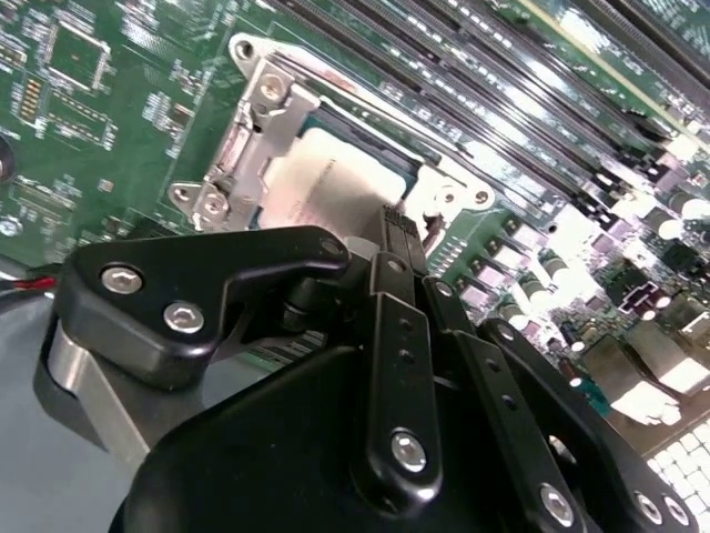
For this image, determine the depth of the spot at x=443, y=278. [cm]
roughly 17.8 cm
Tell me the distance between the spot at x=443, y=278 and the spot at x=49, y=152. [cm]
roughly 15.2 cm
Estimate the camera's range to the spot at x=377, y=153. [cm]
roughly 14.8 cm
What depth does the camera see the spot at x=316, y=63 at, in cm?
roughly 13.7 cm
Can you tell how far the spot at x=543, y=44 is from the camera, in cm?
roughly 13.4 cm
